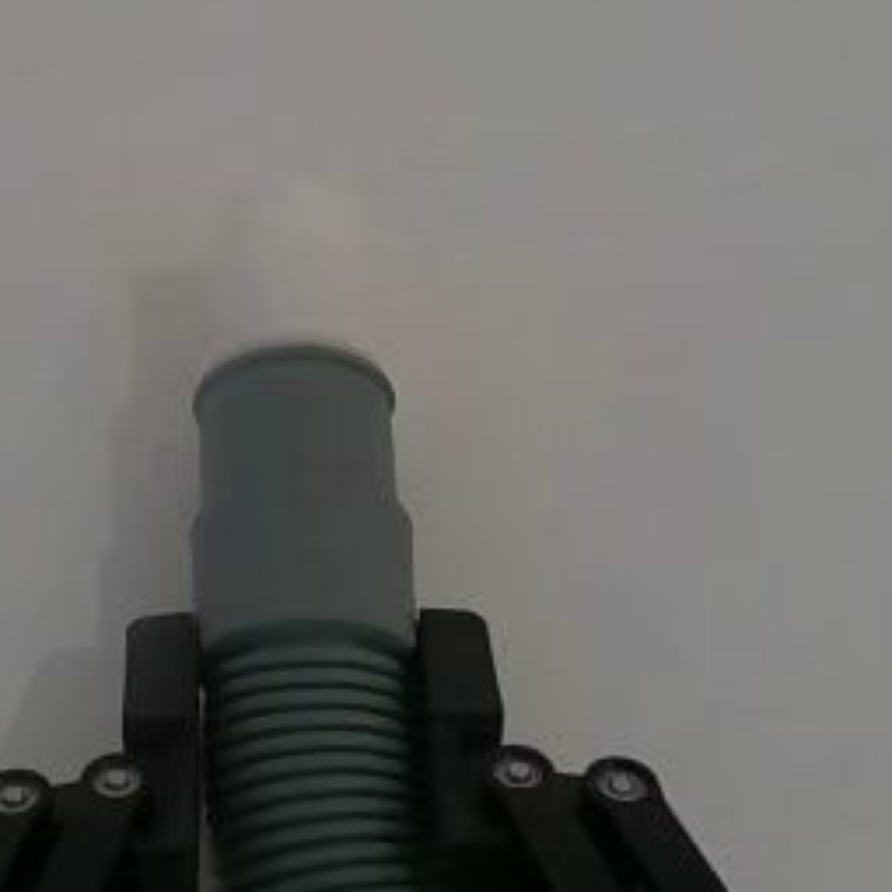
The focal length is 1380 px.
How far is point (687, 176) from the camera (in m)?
0.25
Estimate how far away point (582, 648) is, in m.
0.19
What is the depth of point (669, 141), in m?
0.25
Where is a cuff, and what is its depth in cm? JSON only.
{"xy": [295, 491], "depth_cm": 17.2}
